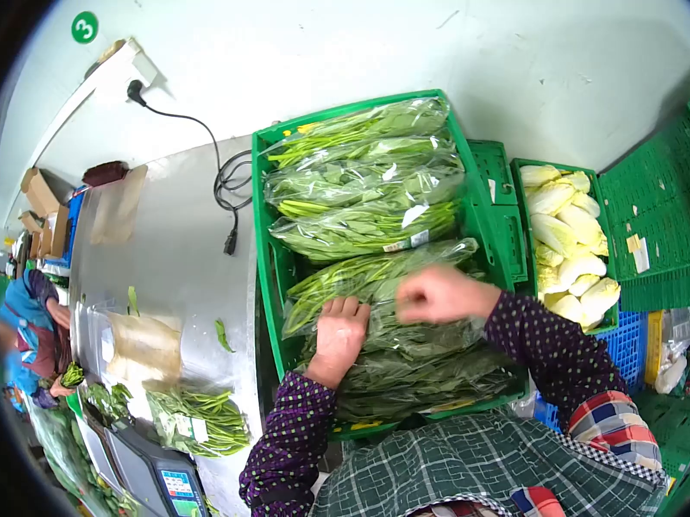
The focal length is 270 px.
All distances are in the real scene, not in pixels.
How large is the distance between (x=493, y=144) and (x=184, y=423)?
43.25 inches

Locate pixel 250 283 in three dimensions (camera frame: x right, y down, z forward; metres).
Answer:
(-0.199, 0.054, 0.529)

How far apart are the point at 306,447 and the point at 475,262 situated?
17.58 inches

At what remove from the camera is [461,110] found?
1.736 feet

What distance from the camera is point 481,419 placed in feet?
0.794

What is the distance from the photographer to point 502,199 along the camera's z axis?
0.596 m

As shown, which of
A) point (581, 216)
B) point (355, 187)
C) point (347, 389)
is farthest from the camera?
point (581, 216)

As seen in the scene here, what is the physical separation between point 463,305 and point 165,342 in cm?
72.4

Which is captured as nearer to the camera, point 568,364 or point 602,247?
point 568,364

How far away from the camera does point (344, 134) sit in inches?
18.93

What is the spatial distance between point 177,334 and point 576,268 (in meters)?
1.203

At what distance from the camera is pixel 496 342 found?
299 millimetres

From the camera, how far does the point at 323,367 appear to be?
1.190 ft

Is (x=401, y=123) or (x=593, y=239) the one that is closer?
(x=401, y=123)

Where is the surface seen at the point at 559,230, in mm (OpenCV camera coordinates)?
(637, -80, 597)

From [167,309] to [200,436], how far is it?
1.127ft

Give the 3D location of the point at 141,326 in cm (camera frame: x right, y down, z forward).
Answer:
(-61.1, 20.4, 59.3)

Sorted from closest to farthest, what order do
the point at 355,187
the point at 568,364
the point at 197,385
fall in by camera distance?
the point at 568,364 < the point at 355,187 < the point at 197,385

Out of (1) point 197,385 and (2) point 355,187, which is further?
(1) point 197,385

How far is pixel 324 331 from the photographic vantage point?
382 mm

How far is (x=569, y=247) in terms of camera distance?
59.1cm

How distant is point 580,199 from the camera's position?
63.2cm

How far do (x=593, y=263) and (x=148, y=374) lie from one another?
4.729 ft
